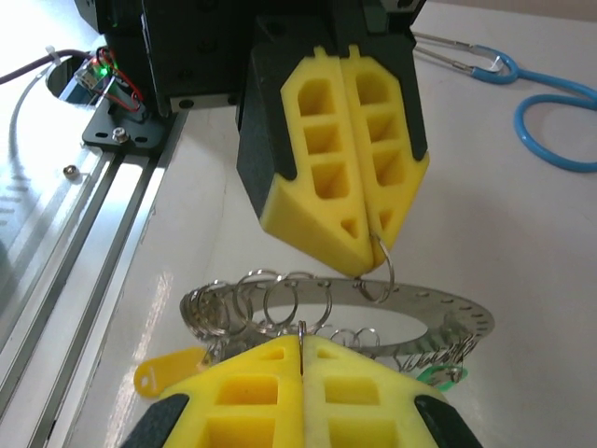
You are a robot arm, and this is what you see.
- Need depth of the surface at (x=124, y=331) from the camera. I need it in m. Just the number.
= 0.239
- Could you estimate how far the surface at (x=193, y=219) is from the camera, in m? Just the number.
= 0.290
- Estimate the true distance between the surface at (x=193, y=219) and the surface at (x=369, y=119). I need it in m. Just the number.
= 0.210
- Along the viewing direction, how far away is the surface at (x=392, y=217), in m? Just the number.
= 0.110
